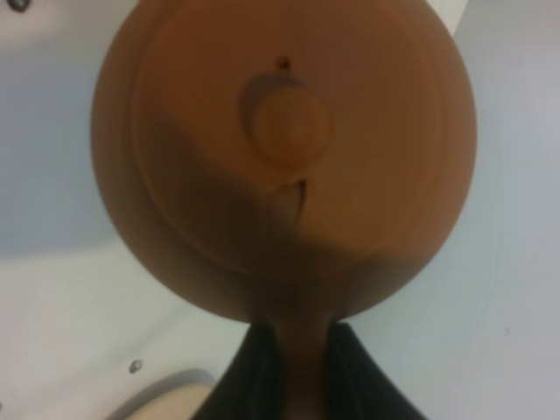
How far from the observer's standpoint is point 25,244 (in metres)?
0.18

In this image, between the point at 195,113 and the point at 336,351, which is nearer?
the point at 336,351

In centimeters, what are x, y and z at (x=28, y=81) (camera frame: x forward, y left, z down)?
(15.7, 7.4, -3.8)

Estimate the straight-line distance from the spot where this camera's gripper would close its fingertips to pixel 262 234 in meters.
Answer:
0.03

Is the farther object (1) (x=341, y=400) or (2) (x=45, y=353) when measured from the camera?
(2) (x=45, y=353)

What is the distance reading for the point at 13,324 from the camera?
0.20 metres

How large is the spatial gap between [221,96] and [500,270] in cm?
30.8

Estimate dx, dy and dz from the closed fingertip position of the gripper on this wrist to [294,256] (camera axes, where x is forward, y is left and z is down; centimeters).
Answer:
(0.5, 0.0, -1.9)

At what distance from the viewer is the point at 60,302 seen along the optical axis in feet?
0.69

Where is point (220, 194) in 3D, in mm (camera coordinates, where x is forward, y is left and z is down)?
(124, 14, -4)

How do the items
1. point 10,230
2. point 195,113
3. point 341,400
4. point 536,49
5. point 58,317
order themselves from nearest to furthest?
point 341,400 < point 195,113 < point 10,230 < point 58,317 < point 536,49

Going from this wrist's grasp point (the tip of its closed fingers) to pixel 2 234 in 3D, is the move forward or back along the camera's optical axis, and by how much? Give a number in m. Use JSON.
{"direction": "forward", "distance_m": 0.055}

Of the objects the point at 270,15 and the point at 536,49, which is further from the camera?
the point at 536,49

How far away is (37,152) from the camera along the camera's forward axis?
0.559ft

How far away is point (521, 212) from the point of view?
36.1 cm

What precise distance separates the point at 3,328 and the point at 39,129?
0.256 feet

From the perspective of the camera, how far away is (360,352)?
0.10 metres

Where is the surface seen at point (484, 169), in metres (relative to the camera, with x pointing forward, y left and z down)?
(0.373, -0.140, -0.029)

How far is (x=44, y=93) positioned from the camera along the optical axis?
0.16 meters

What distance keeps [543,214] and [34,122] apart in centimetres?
31.3

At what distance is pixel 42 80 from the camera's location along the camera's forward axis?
160 millimetres

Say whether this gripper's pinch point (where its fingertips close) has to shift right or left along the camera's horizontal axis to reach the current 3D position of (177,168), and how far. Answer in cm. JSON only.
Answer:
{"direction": "left", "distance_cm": 2.7}

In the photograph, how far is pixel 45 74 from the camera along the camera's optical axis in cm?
16.0

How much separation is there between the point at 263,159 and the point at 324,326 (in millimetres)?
41

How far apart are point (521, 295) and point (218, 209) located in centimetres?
31.0

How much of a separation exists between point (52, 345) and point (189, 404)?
0.11 metres

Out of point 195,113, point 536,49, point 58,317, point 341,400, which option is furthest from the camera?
point 536,49
